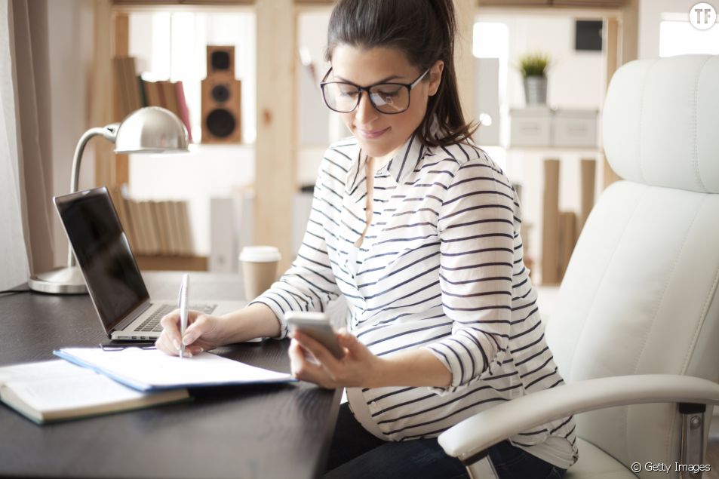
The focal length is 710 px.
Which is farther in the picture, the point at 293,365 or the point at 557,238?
the point at 557,238

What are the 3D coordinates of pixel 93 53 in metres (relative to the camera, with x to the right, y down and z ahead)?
(-1.03, -0.72, 2.77)

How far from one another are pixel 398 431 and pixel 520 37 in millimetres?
3260

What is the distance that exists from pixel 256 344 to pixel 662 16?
7.54ft

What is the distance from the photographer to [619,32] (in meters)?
2.78

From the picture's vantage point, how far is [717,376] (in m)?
1.14

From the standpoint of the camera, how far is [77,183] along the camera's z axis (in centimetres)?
158

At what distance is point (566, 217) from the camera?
2986 millimetres

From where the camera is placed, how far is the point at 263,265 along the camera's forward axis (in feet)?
5.03

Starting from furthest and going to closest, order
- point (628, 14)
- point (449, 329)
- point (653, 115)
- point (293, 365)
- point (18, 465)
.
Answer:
1. point (628, 14)
2. point (653, 115)
3. point (449, 329)
4. point (293, 365)
5. point (18, 465)

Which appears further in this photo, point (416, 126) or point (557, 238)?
point (557, 238)

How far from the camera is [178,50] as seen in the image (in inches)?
132

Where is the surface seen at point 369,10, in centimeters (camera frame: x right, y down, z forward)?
(1, -34, 106)

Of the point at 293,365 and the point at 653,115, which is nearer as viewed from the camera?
the point at 293,365

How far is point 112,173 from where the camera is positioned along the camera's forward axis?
9.46 ft

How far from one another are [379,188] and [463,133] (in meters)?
0.16

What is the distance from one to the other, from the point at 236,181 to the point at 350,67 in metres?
2.82

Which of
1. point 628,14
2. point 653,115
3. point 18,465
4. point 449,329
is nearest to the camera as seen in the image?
point 18,465

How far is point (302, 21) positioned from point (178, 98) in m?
1.18

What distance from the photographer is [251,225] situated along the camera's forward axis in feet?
9.23

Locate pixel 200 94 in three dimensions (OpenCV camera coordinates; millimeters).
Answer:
(-636, -579, 2848)

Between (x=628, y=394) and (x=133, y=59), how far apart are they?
2366 mm

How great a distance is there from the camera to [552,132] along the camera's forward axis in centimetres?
288
